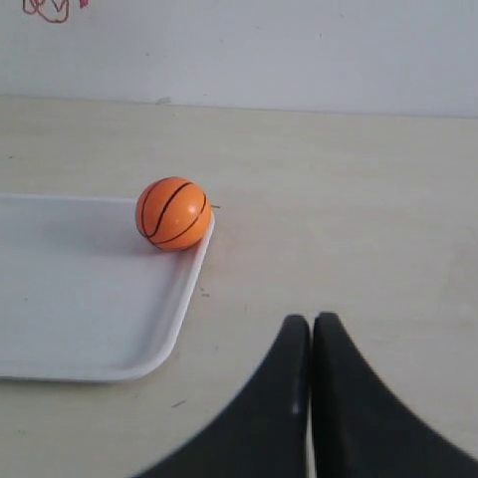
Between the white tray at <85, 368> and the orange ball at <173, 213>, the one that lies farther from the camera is the orange ball.
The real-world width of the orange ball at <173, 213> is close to 5.8 centimeters.
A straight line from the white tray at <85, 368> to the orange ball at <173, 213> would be 12.5 centimeters long.
